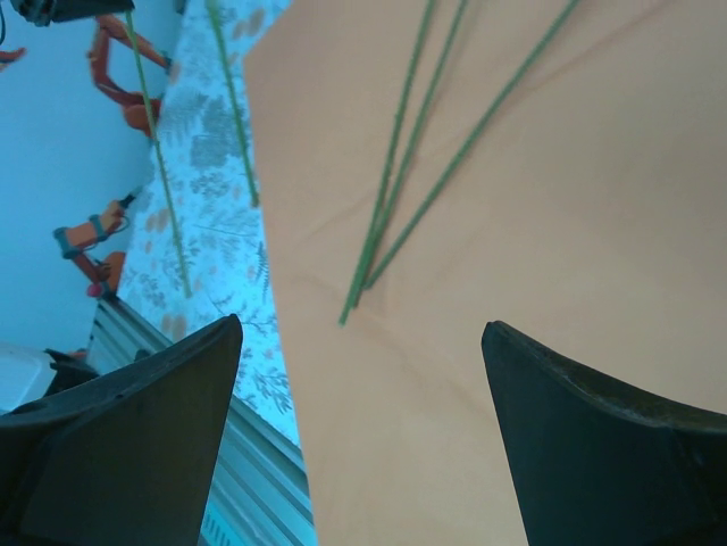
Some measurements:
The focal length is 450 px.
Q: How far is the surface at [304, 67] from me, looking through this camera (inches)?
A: roughly 18.8 inches
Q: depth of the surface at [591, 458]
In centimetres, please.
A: roughly 7.9 centimetres
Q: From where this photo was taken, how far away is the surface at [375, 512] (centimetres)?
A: roughly 34.5 centimetres
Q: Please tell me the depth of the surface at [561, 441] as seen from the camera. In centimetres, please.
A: roughly 9.0 centimetres
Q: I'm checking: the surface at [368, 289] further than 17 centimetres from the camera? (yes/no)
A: yes
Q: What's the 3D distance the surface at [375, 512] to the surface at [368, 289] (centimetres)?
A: roughly 17.5 centimetres
